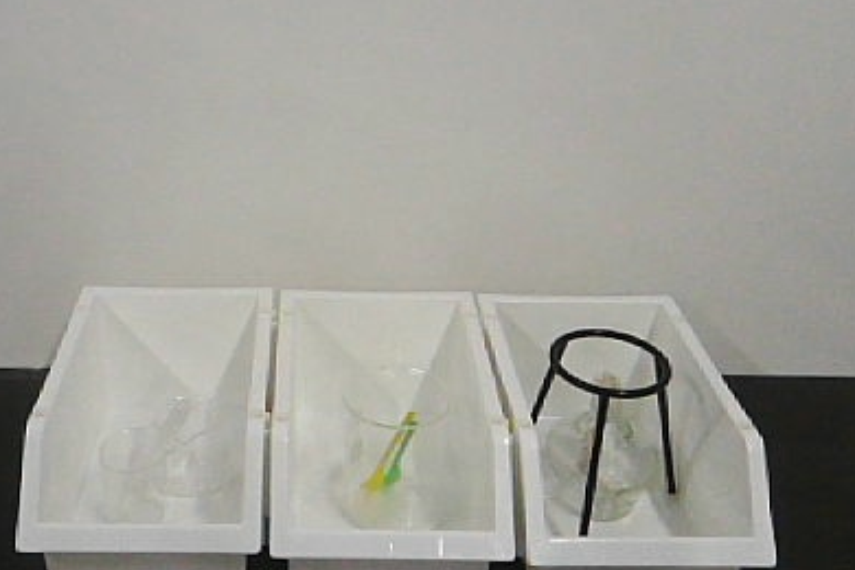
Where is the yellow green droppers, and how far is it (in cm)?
(389, 468), 78.7 cm
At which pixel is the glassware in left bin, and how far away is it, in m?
(143, 476), 0.804 m
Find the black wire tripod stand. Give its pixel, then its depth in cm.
(575, 336), 85.2 cm
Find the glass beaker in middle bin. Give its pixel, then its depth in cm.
(395, 417), 88.0 cm
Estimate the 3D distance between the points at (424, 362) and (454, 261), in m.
0.097
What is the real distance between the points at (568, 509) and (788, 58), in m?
0.392
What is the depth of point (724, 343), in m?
0.953
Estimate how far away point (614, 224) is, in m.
0.898
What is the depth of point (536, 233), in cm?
89.9
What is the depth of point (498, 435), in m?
0.702
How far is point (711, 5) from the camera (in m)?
0.830
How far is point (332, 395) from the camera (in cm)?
89.0
